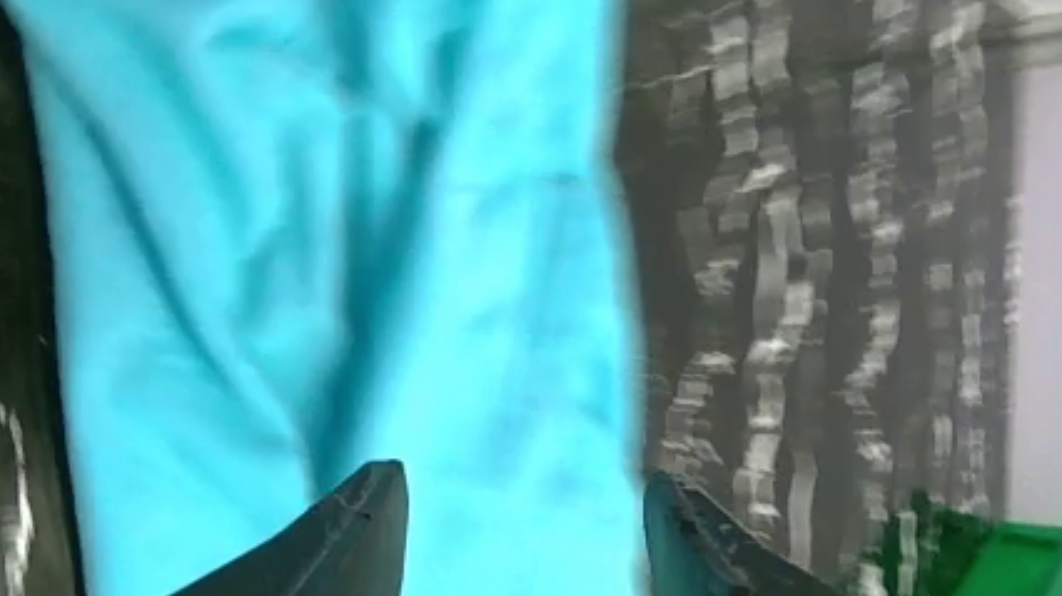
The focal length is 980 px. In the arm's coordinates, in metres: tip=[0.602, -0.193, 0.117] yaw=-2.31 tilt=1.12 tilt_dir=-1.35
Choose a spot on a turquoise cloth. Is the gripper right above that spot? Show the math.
Turquoise cloth: at (342, 235)
Going straight down, the gripper lands at: (188, 437)
Offset right in the picture ≈ 0.040 m
Offset up in the picture ≈ 0.047 m
Picture right, in the arm's axes = (cos(yaw), sin(yaw)) = (cos(-2.31), sin(-2.31)) = (-0.674, -0.739)
Picture up, in the arm's axes = (-sin(yaw), cos(yaw)) = (0.739, -0.674)
Move = offset right * picture right + offset up * picture up = 0.040 * (-0.674, -0.739) + 0.047 * (0.739, -0.674) = (0.008, -0.061) m
Goal = tip + move = (0.602, -0.193) + (0.008, -0.061) = (0.610, -0.254) m
Distance to move = sqrt(0.008^2 + (-0.061)^2) = 0.062 m
Lined up (within 0.02 m)? 0.062 >= 0.02, so no
